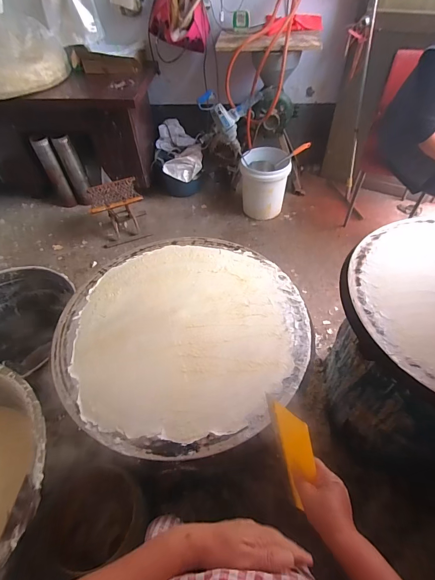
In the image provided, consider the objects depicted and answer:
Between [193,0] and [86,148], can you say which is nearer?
[193,0]

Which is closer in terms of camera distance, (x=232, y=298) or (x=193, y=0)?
(x=232, y=298)

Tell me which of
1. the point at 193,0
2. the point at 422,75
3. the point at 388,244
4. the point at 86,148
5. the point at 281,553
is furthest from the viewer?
the point at 86,148

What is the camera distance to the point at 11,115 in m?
1.799

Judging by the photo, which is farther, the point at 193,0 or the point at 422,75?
the point at 193,0

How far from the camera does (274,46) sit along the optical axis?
163.4 cm

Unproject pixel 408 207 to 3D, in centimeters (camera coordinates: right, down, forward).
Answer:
(132.5, -57.1, 217.6)

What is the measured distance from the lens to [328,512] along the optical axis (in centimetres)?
42.8

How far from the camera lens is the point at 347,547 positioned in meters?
0.388

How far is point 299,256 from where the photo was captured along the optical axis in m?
1.948

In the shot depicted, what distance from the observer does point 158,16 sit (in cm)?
178.0

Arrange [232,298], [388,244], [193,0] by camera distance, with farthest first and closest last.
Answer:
[193,0] → [388,244] → [232,298]

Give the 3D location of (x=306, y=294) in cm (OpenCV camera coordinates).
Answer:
(49.5, 2.4, 174.8)

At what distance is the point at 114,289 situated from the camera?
2.826 ft

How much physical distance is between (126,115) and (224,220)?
86.4cm

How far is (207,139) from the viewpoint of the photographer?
78.07 inches

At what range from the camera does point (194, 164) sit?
2.080 m

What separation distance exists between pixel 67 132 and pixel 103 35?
618 millimetres

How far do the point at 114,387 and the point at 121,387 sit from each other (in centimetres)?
1.5

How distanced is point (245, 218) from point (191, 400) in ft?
5.623

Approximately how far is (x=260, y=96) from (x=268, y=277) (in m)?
1.465

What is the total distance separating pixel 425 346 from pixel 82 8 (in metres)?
2.431

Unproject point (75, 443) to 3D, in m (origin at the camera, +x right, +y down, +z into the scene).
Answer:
(-0.455, 0.494, 1.007)
